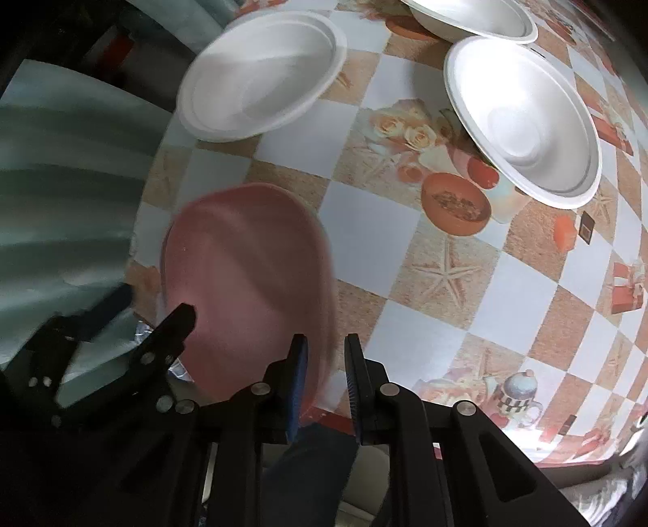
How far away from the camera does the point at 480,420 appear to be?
0.182ft

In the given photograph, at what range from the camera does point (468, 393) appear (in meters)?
0.18

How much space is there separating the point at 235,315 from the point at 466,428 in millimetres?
162

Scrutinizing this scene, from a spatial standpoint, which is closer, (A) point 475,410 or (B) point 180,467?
(B) point 180,467

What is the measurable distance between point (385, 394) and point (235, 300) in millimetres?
136

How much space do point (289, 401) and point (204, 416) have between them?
27 millimetres

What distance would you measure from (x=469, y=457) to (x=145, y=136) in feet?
2.48

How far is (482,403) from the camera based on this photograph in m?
0.18

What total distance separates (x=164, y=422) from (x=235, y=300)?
0.13 meters

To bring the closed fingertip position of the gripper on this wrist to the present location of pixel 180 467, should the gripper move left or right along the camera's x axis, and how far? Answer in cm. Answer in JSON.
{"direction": "left", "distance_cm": 3.5}

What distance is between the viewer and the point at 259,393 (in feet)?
0.23

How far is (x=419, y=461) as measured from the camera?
0.144 feet

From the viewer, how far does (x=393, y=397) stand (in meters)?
0.07

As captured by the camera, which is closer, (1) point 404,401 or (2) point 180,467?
(2) point 180,467

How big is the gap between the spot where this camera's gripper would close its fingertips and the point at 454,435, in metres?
0.08

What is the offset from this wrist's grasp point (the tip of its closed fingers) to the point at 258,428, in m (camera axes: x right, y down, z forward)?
(-0.019, 0.006, -0.071)

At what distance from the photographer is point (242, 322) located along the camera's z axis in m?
0.17

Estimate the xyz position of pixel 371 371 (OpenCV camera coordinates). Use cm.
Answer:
(1.7, 3.5, 8.7)

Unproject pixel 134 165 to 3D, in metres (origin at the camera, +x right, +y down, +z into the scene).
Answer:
(-0.492, -0.286, 0.460)

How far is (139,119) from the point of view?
1.280ft

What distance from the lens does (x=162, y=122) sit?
1.496ft

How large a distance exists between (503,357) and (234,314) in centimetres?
22.9

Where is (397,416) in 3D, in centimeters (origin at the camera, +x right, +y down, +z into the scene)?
(2.1, 4.0, 6.1)
